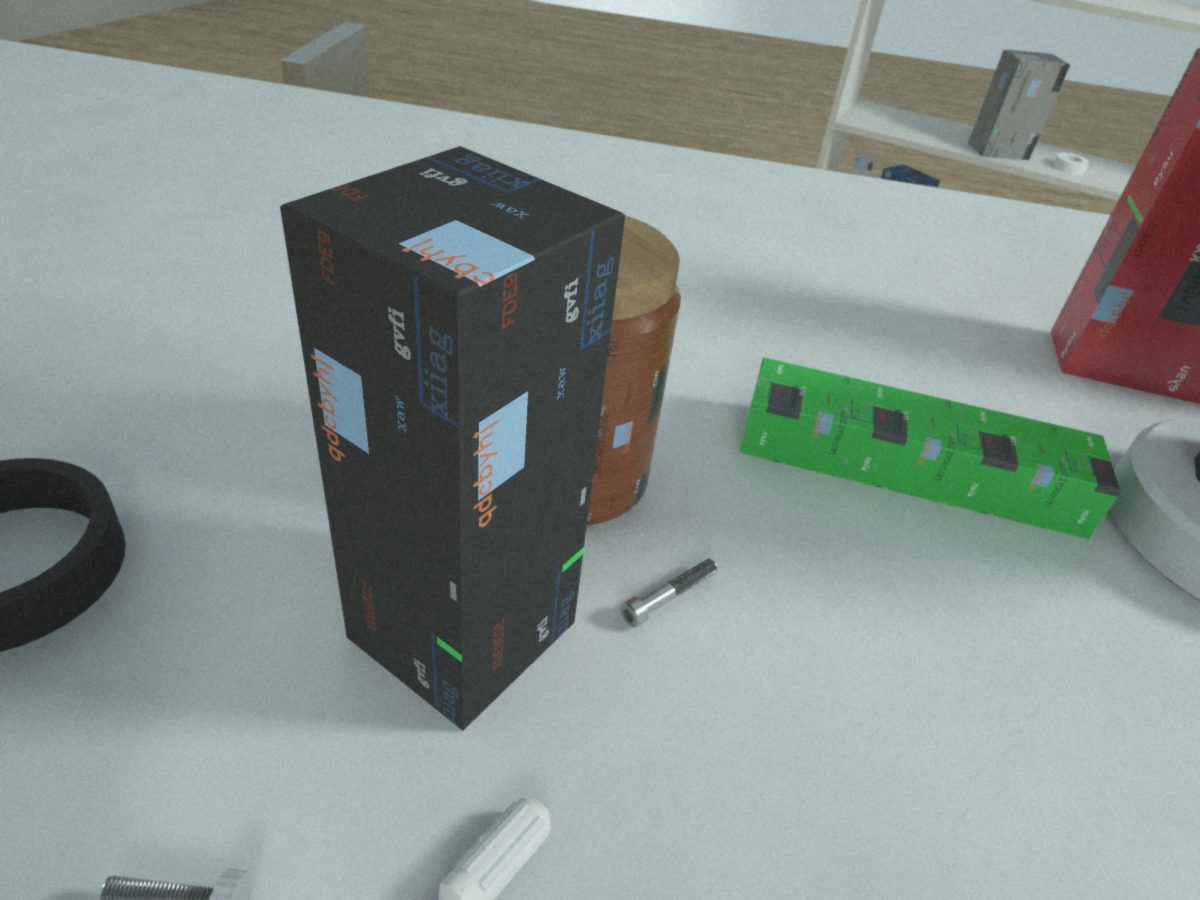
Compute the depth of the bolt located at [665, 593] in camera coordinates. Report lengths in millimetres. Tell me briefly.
Close to 373 millimeters.
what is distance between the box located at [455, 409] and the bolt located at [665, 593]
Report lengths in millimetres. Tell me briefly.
Around 181 millimeters, point to point.
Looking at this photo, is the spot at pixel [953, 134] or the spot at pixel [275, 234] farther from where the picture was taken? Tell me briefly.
The spot at pixel [953, 134] is deeper.
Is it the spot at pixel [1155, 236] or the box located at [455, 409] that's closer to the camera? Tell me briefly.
Going with the box located at [455, 409].
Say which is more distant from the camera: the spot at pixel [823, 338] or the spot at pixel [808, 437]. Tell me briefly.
It's the spot at pixel [823, 338].
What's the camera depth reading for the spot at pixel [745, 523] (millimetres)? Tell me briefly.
Depth: 427 millimeters.
